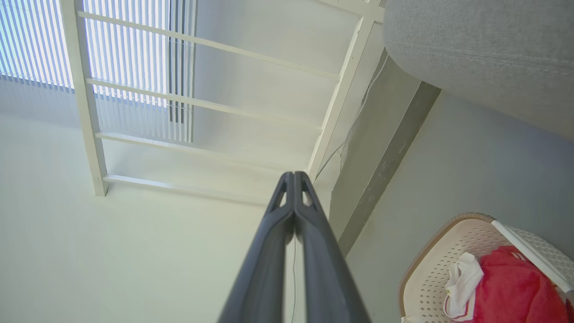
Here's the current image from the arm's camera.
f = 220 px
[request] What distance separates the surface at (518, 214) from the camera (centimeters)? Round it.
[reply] 39
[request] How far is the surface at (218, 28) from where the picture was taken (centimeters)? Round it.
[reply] 85
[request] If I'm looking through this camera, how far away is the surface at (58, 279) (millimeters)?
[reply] 778
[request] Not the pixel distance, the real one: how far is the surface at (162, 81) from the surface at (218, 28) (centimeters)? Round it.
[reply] 30
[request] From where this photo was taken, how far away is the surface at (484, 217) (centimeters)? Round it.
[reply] 32
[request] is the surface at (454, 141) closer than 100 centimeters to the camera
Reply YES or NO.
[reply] YES
